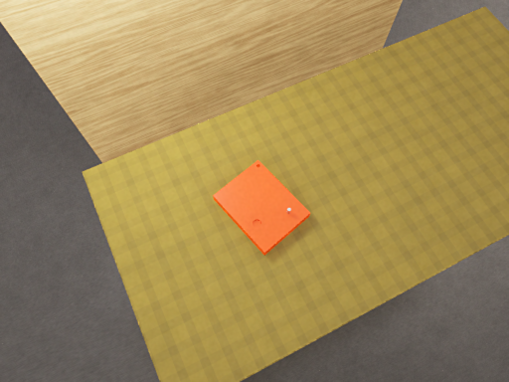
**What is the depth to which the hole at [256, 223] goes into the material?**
Around 5 millimeters.

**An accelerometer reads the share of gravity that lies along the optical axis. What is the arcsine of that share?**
Around 67 deg.

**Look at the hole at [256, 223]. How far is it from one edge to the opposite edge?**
Around 17 millimeters.

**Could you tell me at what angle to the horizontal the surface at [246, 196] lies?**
Around 0 deg.

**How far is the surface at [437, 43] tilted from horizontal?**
Around 0 deg.

